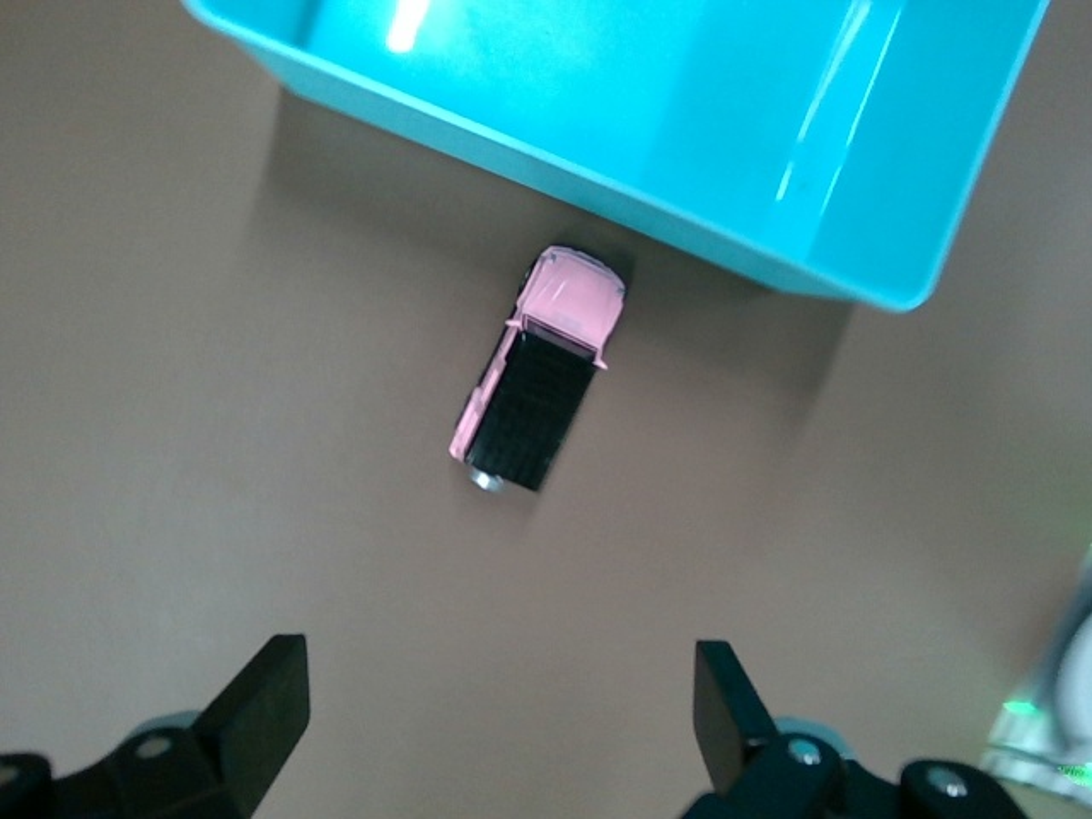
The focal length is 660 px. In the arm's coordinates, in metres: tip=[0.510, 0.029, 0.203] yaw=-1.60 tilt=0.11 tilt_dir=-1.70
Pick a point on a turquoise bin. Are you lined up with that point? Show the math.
Turquoise bin: at (797, 144)
Where the gripper would land: (485, 474)
Gap right in the picture ~ 0.179 m
Gap up in the picture ~ 0.180 m
Picture right, in the arm's axes = (cos(yaw), sin(yaw)) = (cos(-1.60), sin(-1.60)) = (-0.029, -1.000)
Picture up, in the arm's axes = (-sin(yaw), cos(yaw)) = (1.000, -0.029)
Move = gap right * picture right + gap up * picture up = 0.179 * (-0.029, -1.000) + 0.180 * (1.000, -0.029) = (0.175, -0.184) m
Target = tip + move = (0.510, 0.029) + (0.175, -0.184) = (0.685, -0.155) m
Distance to move = sqrt(0.175**2 + (-0.184)**2) = 0.254 m
Lined up (within 0.02 m)? 0.254 >= 0.02, so no
